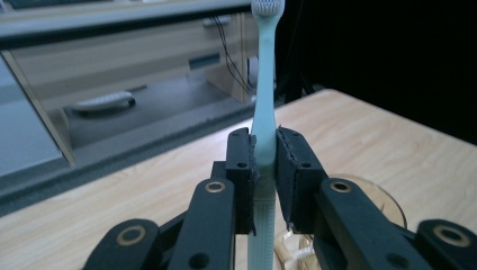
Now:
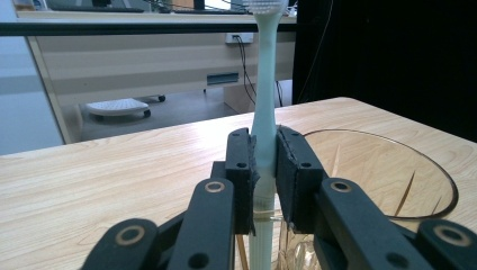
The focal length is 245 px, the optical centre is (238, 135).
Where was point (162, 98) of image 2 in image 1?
[145, 86]
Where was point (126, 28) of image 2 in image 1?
[104, 28]
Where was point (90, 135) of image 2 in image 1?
[79, 133]
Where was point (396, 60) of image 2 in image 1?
[371, 29]
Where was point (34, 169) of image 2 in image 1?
[84, 207]
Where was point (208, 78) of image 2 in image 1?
[190, 63]
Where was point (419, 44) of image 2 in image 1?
[391, 13]
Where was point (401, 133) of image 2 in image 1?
[377, 127]
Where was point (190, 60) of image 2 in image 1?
[170, 47]
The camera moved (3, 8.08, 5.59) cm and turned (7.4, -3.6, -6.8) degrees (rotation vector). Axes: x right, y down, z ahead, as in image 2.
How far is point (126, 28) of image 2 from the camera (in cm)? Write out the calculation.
Same point in image 1: (104, 28)
Lens distortion: small
Without the rotation = (104, 28) rotated by (-7.4, 3.6, 6.8) degrees = (140, 53)
Parallax in y = 53 - 28 = 25 px
Pixels from centre = 53 - 135 = -82 px
Depth = (focal length · move down - pixels from centre · move ahead) / parallax = (245 · 8.08 - (-82) · 5.59) / 25 = (1979.6 - (-458.38)) / 25 = 2437.98 / 25 = 97.5 cm
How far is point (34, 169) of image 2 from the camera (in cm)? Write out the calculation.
Same point in image 1: (84, 207)
Lens distortion: small
Without the rotation = (84, 207) rotated by (-7.4, 3.6, 6.8) degrees = (90, 221)
Parallax in x = 90 - 34 = 56 px
Pixels from centre = 90 - 238 = -148 px
Depth = (focal length · move right - pixels from centre · move ahead) / parallax = (245 · 3 - (-148) · 5.59) / 56 = (735 - (-827.32)) / 56 = 1562.32 / 56 = 27.9 cm
